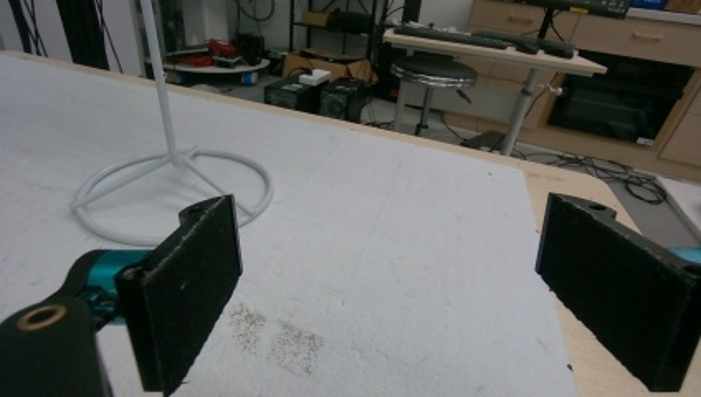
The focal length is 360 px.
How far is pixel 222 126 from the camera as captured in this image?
0.400m

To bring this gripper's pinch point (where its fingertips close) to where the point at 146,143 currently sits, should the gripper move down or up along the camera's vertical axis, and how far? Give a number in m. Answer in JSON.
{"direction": "up", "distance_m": 0.059}

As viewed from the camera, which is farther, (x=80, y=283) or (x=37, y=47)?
(x=37, y=47)

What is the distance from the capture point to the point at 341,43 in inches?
120.43

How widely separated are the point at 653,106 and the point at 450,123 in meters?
1.150

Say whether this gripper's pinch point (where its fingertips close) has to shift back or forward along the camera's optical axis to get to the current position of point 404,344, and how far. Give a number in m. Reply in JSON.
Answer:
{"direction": "forward", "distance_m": 0.067}

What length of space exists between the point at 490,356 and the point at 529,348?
2.4cm

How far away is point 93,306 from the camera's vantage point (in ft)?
0.201

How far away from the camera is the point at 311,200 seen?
11.32 inches

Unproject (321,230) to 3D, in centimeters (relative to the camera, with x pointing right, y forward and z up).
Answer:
(-2.0, 25.6, -2.3)

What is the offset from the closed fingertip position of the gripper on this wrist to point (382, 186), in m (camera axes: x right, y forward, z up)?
(0.020, 0.209, 0.017)

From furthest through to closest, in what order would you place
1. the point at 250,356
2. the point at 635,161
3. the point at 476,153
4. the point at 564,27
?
1. the point at 635,161
2. the point at 564,27
3. the point at 476,153
4. the point at 250,356

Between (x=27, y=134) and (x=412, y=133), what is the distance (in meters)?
2.100

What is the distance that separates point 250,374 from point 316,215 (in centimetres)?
13.1

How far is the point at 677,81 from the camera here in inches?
77.87

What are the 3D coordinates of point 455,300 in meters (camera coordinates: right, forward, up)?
(0.062, 0.210, -0.060)

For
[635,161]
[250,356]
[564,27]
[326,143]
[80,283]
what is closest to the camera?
[80,283]

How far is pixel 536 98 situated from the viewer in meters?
2.215

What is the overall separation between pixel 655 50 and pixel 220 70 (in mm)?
2691

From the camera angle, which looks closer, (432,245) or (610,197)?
(432,245)

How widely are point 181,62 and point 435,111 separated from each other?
1.860 m

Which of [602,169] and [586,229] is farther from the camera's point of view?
[602,169]

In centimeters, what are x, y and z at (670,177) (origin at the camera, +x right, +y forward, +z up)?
(192.4, 214.2, 12.1)

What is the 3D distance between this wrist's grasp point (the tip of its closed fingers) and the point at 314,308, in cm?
10.2

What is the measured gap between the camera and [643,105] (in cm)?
208.5

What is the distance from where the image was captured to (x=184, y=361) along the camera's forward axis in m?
0.069

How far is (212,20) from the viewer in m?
2.718
